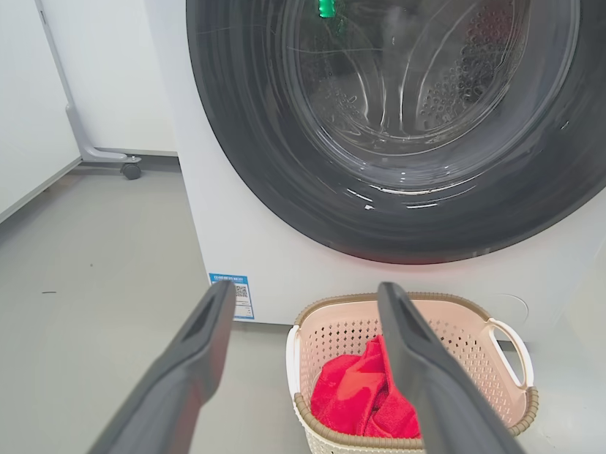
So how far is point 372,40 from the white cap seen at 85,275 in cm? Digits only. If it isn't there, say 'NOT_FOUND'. NOT_FOUND
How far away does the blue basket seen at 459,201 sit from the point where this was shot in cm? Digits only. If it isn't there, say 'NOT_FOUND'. NOT_FOUND
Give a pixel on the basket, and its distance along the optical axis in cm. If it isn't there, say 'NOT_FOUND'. 521,408, 38.1 cm
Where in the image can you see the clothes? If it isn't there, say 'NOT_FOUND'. 352,394
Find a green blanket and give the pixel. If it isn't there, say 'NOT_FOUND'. NOT_FOUND
